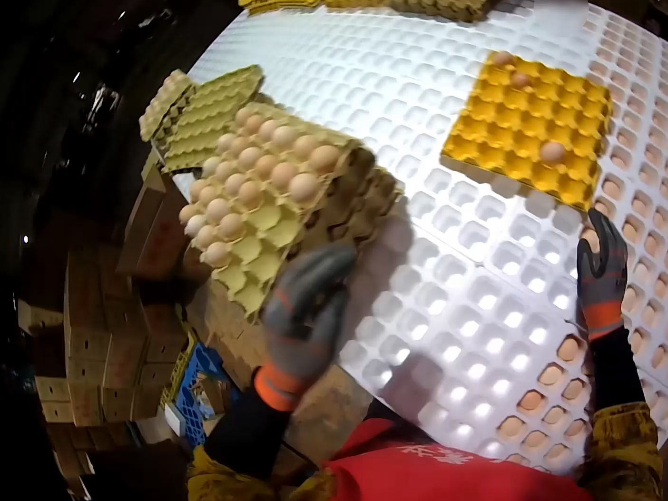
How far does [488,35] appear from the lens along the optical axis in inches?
20.59

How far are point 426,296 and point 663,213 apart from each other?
51.3 centimetres

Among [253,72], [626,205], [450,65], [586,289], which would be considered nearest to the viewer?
[586,289]

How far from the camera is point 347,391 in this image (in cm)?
152.7

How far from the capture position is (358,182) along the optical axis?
15.64 inches

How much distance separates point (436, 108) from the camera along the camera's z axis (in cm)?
54.5

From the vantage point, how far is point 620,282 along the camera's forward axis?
9.10 inches

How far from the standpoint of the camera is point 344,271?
24.1cm

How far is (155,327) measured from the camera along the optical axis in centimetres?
194.7

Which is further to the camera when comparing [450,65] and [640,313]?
[450,65]

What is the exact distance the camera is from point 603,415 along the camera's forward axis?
21.0cm

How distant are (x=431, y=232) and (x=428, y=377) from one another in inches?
10.02

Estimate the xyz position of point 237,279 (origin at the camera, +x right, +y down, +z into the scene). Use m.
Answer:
(-0.139, 0.040, 0.403)

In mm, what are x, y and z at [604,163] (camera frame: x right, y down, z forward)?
(479, -164, 344)

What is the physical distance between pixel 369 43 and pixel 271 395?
872mm

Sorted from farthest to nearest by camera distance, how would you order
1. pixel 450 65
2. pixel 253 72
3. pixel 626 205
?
pixel 253 72, pixel 450 65, pixel 626 205

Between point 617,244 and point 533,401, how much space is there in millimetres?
305

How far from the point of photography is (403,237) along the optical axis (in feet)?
1.715

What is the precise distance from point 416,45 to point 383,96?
201mm

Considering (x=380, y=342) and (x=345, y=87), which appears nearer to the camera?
(x=380, y=342)

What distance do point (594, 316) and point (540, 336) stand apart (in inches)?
6.56

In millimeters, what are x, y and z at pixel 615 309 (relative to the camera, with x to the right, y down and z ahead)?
(351, 81, 239)
